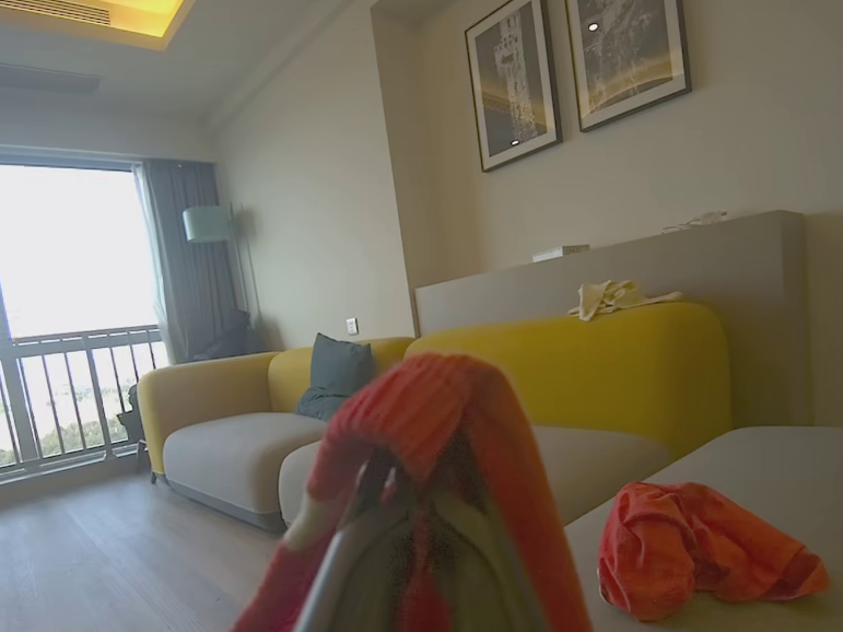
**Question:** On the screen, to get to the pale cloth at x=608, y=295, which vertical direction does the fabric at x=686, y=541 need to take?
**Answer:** up

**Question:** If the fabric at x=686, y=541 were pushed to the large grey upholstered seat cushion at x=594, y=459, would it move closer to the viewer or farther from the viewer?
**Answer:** farther

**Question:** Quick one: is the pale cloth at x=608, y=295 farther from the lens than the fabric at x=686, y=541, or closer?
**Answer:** farther

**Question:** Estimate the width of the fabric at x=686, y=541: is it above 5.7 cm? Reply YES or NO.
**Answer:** YES

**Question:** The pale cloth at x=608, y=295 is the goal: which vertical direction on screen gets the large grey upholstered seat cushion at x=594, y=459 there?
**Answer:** up

